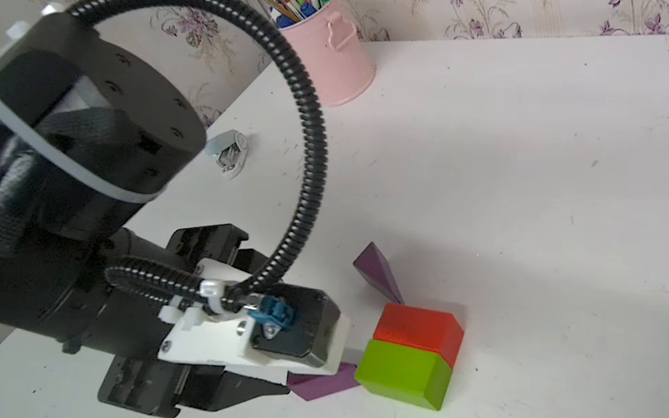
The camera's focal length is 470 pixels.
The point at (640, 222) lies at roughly 0.326 meters from the camera.
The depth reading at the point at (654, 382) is 0.257 meters.
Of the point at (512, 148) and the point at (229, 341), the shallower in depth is the point at (229, 341).
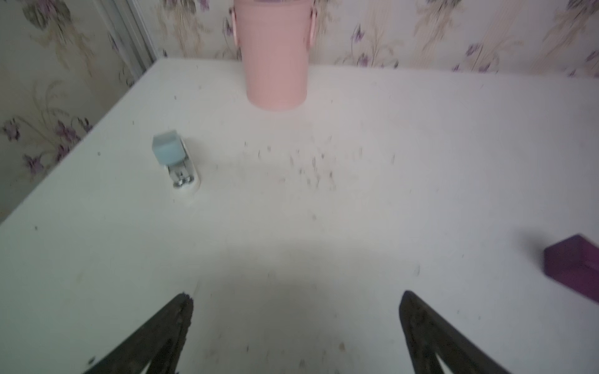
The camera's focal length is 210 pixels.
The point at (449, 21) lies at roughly 0.359 meters from the camera.
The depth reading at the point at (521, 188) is 0.219 meters.
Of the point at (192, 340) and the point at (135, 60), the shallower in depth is the point at (192, 340).
